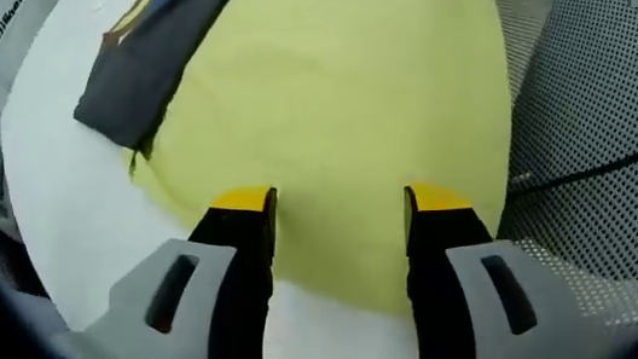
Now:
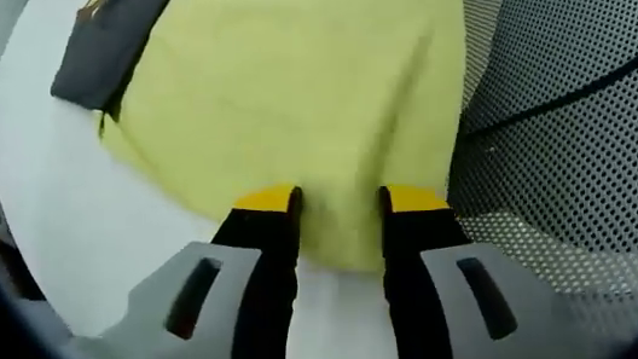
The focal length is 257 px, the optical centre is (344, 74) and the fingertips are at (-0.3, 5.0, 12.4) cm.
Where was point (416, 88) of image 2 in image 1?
[455, 127]
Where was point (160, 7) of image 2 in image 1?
[194, 43]
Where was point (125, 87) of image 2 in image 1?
[157, 126]
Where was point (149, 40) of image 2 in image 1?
[182, 78]
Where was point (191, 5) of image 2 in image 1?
[227, 43]
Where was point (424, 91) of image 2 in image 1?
[464, 129]
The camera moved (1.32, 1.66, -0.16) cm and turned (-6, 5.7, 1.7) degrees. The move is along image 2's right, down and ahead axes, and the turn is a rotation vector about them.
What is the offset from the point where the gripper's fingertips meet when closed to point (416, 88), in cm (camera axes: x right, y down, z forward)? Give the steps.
Match in image 1: (455, 127)
Lens distortion: too large to triangulate
Estimated depth: about 14.8 cm
Right of the camera: about 4.3 cm
Down from the camera: about 0.8 cm
From the fingertips = (right, down, depth) - fingertips = (4.3, 0.8, 14.8) - (-0.3, 5.0, 12.4) = (4.6, -4.2, 2.4) cm
Is that point where the fingertips would close? no
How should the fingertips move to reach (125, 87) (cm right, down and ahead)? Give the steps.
Match in image 1: (157, 126)
Lens distortion: too large to triangulate
Estimated depth: about 14.5 cm
Right of the camera: about -17.0 cm
Down from the camera: about 1.0 cm
From the fingertips = (right, down, depth) - fingertips = (-17.0, 1.0, 14.5) - (-0.3, 5.0, 12.4) = (-16.7, -4.0, 2.1) cm
Is that point where the fingertips would close? no
